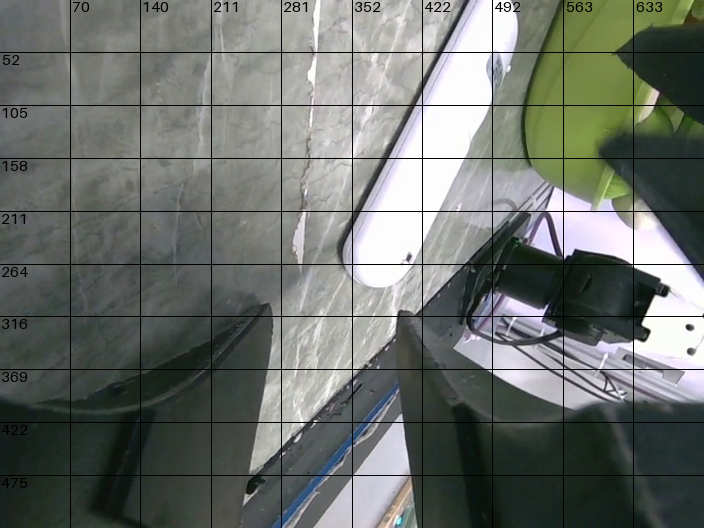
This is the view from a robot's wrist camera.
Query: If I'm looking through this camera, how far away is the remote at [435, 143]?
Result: About 0.178 meters.
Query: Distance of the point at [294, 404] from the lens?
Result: About 0.203 meters.
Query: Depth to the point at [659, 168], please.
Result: About 0.147 meters.
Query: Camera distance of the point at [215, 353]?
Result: About 0.098 meters.
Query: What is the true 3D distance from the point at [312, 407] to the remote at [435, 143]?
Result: About 0.143 meters.
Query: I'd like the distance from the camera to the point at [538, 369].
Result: About 0.879 meters.
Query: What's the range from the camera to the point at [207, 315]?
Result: About 0.128 meters.
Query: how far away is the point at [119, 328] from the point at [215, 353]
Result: About 0.026 meters.
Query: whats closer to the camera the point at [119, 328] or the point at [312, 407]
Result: The point at [119, 328].
